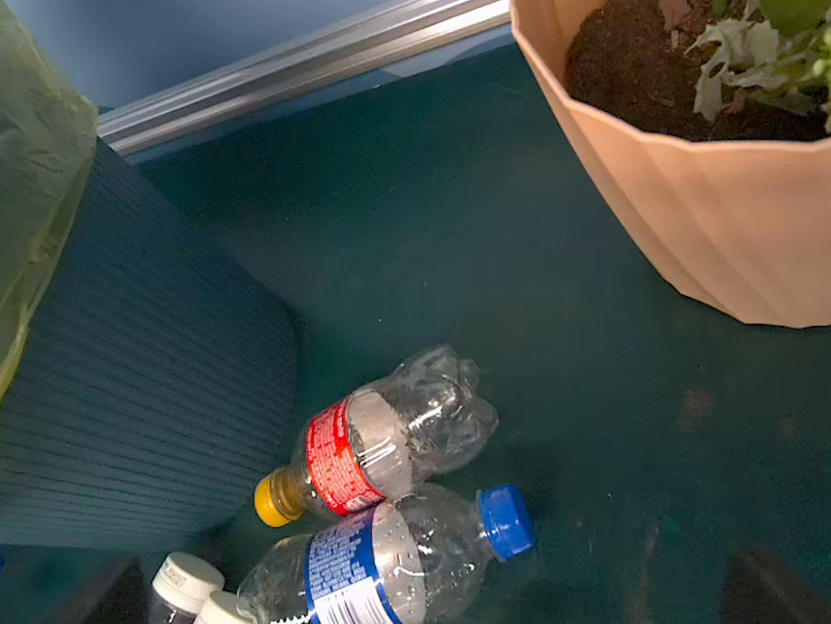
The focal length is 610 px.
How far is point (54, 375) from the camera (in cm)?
27.0
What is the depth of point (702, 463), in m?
0.304
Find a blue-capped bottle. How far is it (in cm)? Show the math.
Location: (363, 581)
Edges: (258, 622), (528, 519)
Span in pixels = sqrt((528 - 258)^2 + (622 - 519)^2) = 289 px
Physical span ≈ 14.7 cm
Distance = focal length * physical span / span in pixels = 610 * 14.7 / 289 = 31.0 cm
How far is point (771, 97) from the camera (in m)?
0.227
